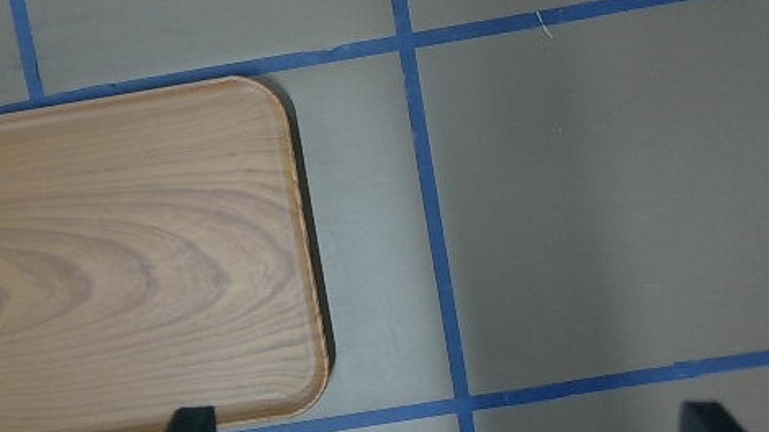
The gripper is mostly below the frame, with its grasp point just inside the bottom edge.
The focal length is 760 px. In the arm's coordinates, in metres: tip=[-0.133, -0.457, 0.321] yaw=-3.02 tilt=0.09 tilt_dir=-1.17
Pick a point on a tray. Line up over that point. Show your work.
Tray: at (79, 270)
Where the gripper would land: (421, 228)
Offset right in the picture ≈ -0.226 m
Offset up in the picture ≈ -0.024 m
Picture right, in the arm's axes = (cos(yaw), sin(yaw)) = (cos(-3.02), sin(-3.02)) = (-0.993, -0.121)
Picture up, in the arm's axes = (-sin(yaw), cos(yaw)) = (0.121, -0.993)
Move = offset right × picture right + offset up × picture up = -0.226 × (-0.993, -0.121) + (-0.024) × (0.121, -0.993) = (0.222, 0.051) m
New position = tip + move = (-0.133, -0.457) + (0.222, 0.051) = (0.089, -0.406) m
Length of the move = √(0.222² + 0.051²) = 0.228 m
Already lined up (within 0.02 m)? 0.228 ≥ 0.02, so no
